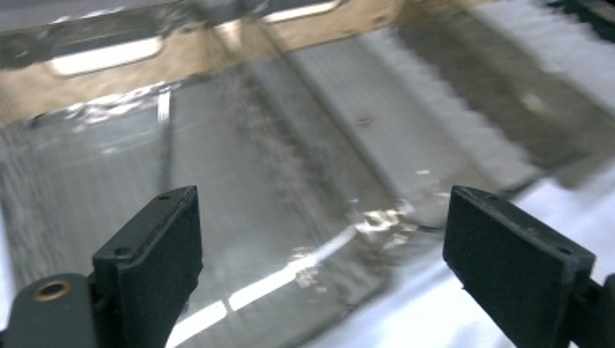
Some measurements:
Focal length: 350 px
Give me the range from the camera to the blurred basket at (x=98, y=60).
Answer: about 277 millimeters
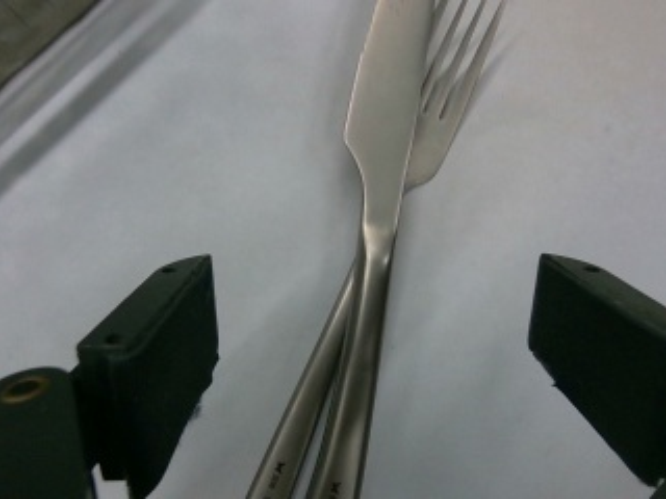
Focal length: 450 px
Give me the range from the camera to the surface at (x=261, y=396).
Answer: about 141 millimeters
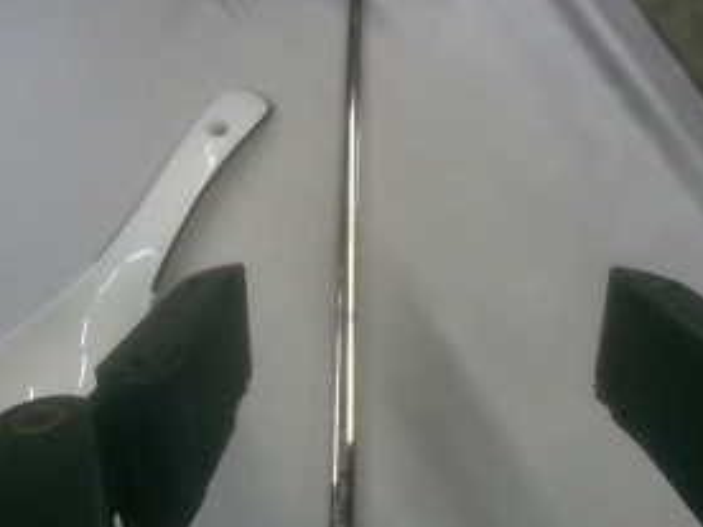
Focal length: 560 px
Give me the range from the camera to the white ceramic spoon at (x=87, y=311).
Answer: about 148 millimeters
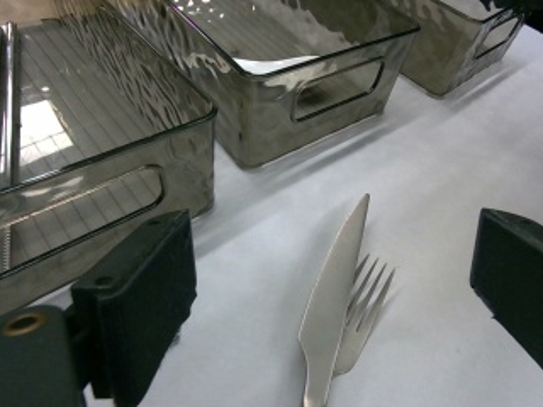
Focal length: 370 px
Give me the range from the camera to the knife at (x=331, y=306).
Answer: about 185 millimeters
